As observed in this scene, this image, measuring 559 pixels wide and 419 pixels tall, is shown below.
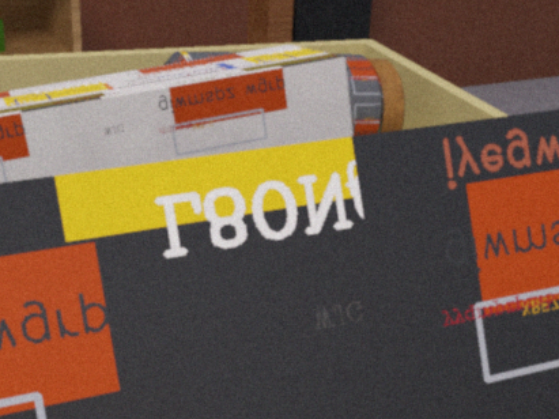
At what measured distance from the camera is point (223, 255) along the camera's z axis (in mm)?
250

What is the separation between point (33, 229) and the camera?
0.773 ft

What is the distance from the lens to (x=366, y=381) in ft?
0.856

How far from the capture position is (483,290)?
0.898 feet

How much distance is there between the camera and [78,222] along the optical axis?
23.9 centimetres

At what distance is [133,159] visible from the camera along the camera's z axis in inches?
13.42

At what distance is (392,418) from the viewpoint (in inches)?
10.35

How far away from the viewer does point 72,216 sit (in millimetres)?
239

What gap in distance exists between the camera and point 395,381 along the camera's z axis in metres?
0.264
